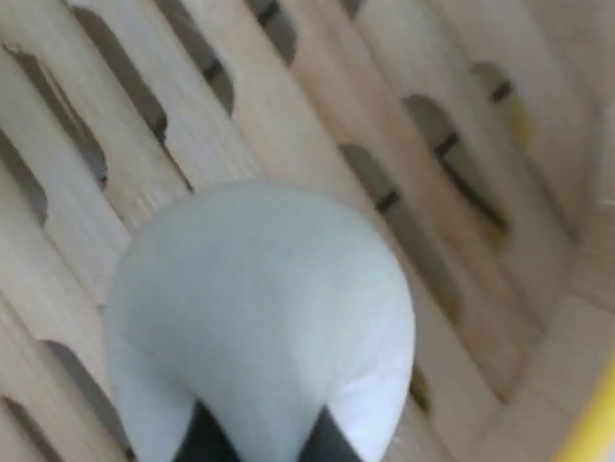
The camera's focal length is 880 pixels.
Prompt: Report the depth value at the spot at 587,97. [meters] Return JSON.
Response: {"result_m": 0.166}

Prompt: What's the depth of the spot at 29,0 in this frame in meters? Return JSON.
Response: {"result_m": 0.168}

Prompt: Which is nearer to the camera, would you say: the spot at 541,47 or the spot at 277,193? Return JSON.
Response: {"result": "spot at 277,193"}

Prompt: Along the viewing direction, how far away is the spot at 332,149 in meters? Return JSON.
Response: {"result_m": 0.177}

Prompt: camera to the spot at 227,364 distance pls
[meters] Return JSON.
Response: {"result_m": 0.108}

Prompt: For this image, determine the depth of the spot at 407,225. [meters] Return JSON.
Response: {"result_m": 0.178}

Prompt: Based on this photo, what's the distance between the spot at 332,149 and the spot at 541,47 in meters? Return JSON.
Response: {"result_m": 0.043}

